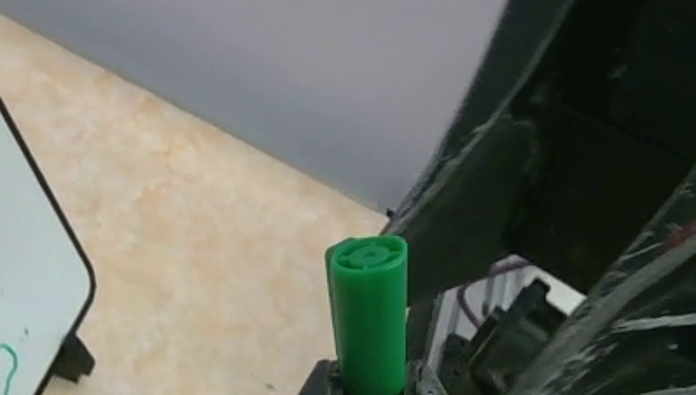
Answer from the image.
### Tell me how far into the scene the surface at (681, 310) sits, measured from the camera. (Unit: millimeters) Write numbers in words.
one hundred seventy-six millimetres

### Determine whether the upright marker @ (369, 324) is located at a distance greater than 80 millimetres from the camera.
yep

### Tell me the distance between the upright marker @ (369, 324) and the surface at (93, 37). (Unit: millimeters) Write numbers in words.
eight hundred twenty-seven millimetres

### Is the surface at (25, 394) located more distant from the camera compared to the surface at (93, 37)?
nope

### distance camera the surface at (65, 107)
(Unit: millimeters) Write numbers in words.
seven hundred twenty-four millimetres

